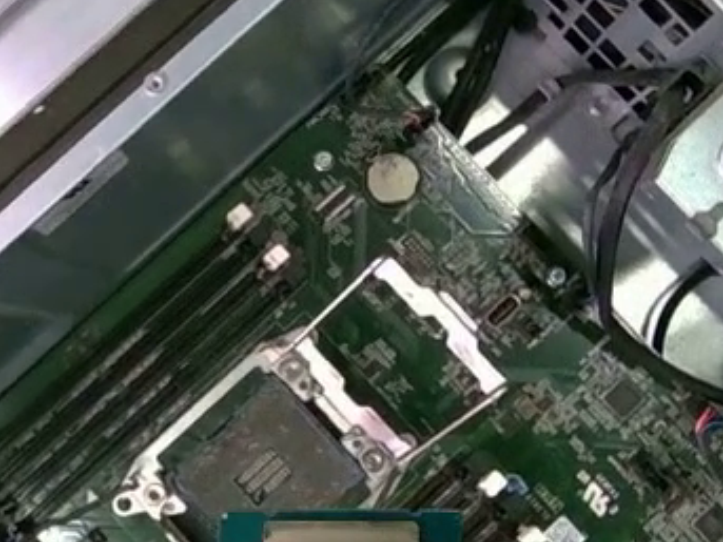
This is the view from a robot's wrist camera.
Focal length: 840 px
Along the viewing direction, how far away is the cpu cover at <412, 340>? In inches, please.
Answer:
12.8 in.
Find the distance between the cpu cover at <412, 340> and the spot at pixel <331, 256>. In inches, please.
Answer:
I get 1.8 in.
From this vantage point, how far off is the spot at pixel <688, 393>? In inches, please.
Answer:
It's 13.1 in away.
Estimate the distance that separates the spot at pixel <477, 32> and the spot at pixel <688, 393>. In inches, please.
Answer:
Approximately 6.6 in.
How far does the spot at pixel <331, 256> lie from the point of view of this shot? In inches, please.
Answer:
About 12.9 in from the camera.
